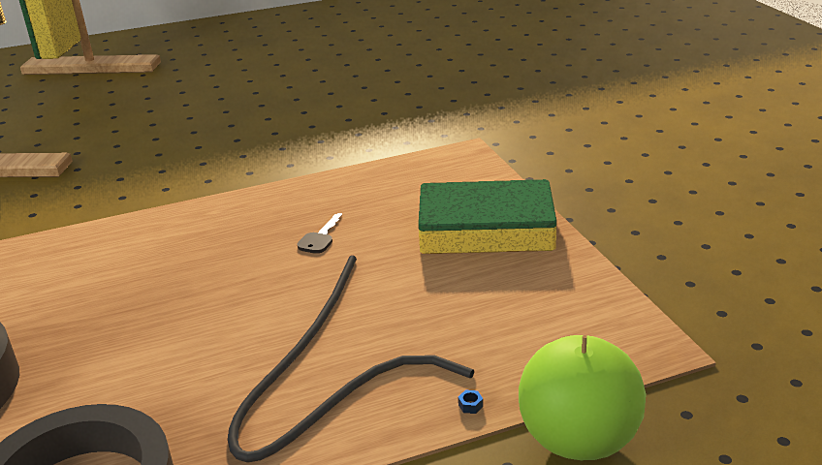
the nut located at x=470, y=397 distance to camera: 538 millimetres
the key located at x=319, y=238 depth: 702 millimetres
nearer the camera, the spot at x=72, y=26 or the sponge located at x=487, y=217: the sponge located at x=487, y=217
